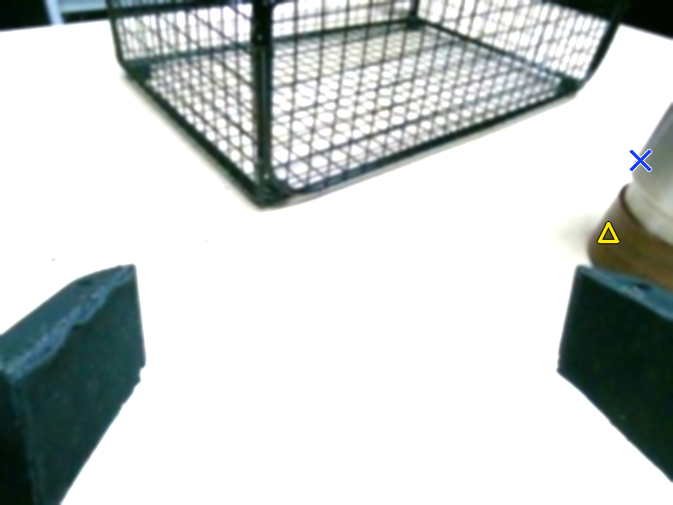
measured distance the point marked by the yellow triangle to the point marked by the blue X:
3.5 cm
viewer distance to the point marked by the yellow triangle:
22.1 cm
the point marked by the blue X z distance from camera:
20.2 cm
